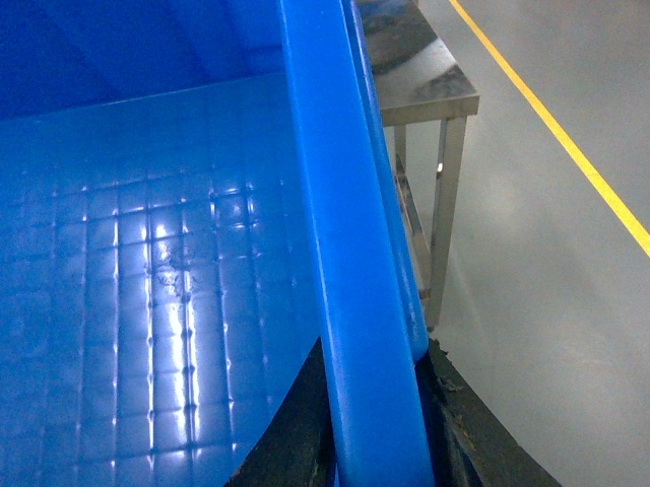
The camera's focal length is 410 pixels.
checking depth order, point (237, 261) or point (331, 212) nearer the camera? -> Closer: point (331, 212)
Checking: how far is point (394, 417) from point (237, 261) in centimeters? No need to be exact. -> About 20 cm.
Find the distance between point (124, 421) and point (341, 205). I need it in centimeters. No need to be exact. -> About 22 cm.
